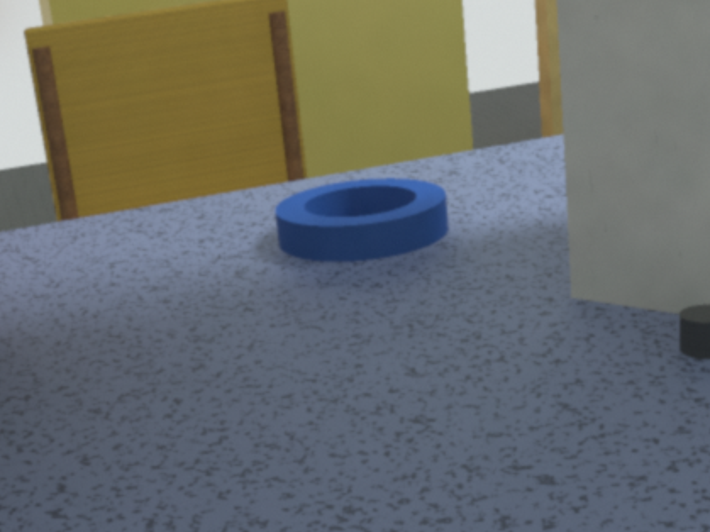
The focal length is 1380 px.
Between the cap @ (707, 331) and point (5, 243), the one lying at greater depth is point (5, 243).
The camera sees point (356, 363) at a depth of 716 mm.
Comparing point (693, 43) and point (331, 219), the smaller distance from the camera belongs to point (693, 43).
